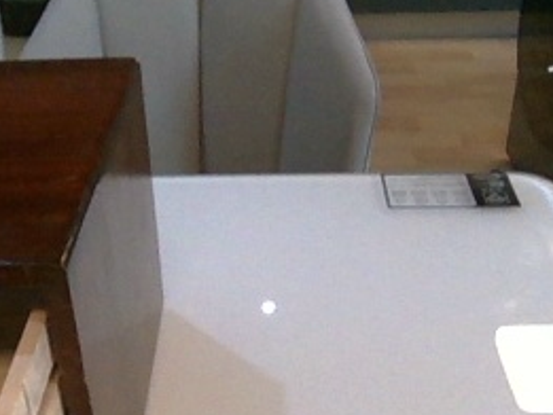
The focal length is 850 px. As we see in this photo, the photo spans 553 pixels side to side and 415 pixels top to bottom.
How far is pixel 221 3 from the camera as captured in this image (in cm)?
122.2

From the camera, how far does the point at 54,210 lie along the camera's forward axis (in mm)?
409

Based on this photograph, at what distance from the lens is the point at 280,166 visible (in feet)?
4.19

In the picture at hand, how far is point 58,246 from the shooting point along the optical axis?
1.247ft

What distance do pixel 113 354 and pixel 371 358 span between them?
256 millimetres

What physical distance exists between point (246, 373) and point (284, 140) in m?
0.65

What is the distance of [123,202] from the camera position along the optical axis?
1.708 ft

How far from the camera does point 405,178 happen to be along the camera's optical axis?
0.92 meters

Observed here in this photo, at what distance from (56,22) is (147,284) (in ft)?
2.20

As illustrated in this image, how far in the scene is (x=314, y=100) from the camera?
119.0 cm

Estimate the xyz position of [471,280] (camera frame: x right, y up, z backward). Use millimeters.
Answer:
(175, -66, -763)

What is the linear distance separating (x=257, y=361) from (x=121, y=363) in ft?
0.59

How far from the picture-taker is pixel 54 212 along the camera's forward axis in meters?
0.41

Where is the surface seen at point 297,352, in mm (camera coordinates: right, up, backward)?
(17, -116, -671)

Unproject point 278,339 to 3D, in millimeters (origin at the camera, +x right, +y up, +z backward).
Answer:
(2, -108, -684)

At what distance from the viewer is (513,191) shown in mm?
901
